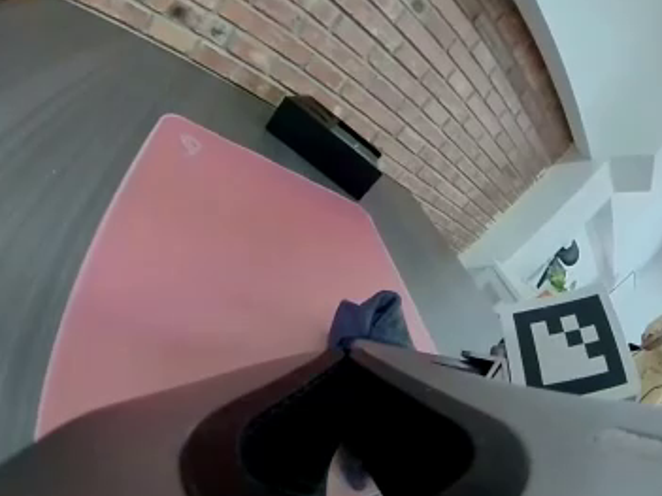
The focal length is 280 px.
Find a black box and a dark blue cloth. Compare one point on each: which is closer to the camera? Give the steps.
Black box: at (321, 136), depth ~ 55.7 cm
Dark blue cloth: at (380, 321), depth ~ 22.6 cm
Depths: 22.6 < 55.7
Closer to the camera: dark blue cloth
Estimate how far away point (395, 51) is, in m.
0.70
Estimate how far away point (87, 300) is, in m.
0.14
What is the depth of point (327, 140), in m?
0.56
